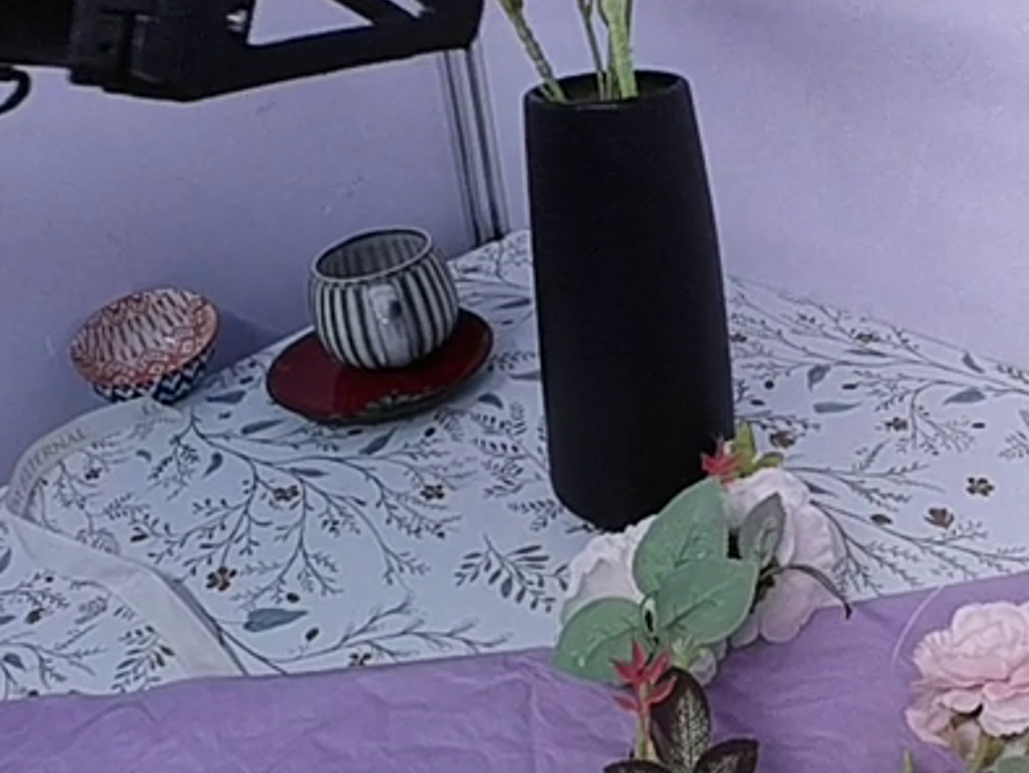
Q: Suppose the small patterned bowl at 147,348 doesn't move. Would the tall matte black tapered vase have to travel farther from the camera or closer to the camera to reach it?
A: farther
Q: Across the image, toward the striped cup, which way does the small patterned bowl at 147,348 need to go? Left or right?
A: right
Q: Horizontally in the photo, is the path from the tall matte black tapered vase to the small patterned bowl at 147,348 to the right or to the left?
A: left
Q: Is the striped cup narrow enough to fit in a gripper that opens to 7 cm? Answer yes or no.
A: no
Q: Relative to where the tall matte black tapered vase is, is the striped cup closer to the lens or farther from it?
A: farther
